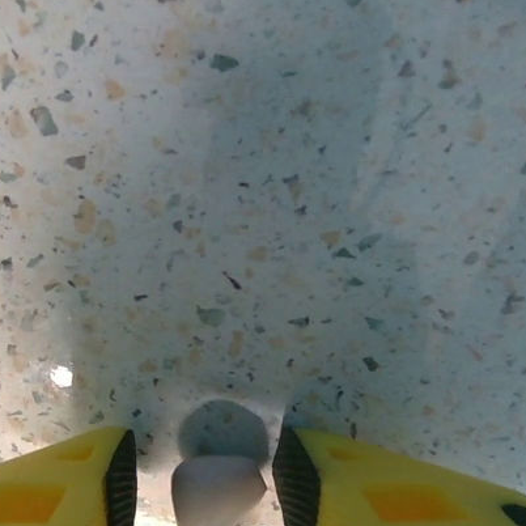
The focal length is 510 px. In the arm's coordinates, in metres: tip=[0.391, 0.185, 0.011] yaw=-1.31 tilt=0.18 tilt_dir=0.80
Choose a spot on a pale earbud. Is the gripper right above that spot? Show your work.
Pale earbud: at (217, 499)
Spot straight below the gripper: (209, 452)
Gap right in the picture ~ 0.002 m
Gap up in the picture ~ -0.003 m
Picture right, in the arm's axes = (cos(yaw), sin(yaw)) = (cos(-1.31), sin(-1.31)) = (0.258, -0.966)
Picture up, in the arm's axes = (-sin(yaw), cos(yaw)) = (0.966, 0.258)
Move = gap right * picture right + gap up * picture up = 0.002 * (0.258, -0.966) + (-0.003) * (0.966, 0.258) = (-0.002, -0.003) m
Goal = tip + move = (0.391, 0.185) + (-0.002, -0.003) = (0.389, 0.182) m
Length of the move = sqrt((-0.002)**2 + (-0.003)**2) = 0.004 m
Lined up (within 0.02 m)? 0.004 < 0.02, so yes
